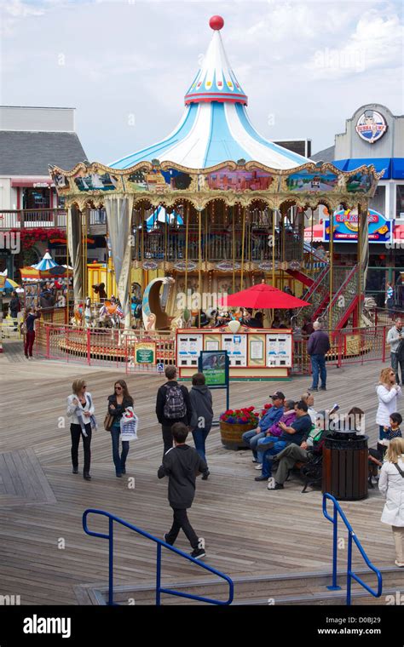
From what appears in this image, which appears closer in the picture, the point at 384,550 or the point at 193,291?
the point at 384,550

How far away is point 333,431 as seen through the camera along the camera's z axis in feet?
39.2

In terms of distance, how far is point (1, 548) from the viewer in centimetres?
1010

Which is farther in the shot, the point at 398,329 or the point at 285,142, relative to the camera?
the point at 285,142

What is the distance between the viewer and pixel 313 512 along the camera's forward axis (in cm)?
1146

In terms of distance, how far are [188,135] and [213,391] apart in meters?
11.6

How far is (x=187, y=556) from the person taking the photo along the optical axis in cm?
802

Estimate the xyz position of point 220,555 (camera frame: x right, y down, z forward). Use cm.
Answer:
(19, 244, 995)

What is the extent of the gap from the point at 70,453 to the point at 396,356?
8881 millimetres

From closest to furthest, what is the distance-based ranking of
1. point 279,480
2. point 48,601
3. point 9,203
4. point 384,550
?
1. point 48,601
2. point 384,550
3. point 279,480
4. point 9,203

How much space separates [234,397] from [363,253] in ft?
33.7

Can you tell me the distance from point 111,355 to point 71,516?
1332cm

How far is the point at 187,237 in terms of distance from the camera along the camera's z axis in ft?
86.6

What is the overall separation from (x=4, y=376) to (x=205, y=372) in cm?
774

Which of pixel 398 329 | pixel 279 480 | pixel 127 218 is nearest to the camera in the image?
pixel 279 480

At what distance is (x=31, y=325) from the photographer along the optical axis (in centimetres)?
2491

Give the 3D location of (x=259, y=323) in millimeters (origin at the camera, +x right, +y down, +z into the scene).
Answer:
(1538, 11, 25344)

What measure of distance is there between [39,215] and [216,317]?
2915cm

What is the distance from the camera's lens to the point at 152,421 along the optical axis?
55.8 feet

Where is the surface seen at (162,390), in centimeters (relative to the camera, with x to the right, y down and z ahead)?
(-52, 87, 1233)

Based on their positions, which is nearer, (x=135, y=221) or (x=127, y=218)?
(x=127, y=218)

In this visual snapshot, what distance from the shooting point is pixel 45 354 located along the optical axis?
25.6m

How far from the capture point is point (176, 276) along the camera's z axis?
28.7 m
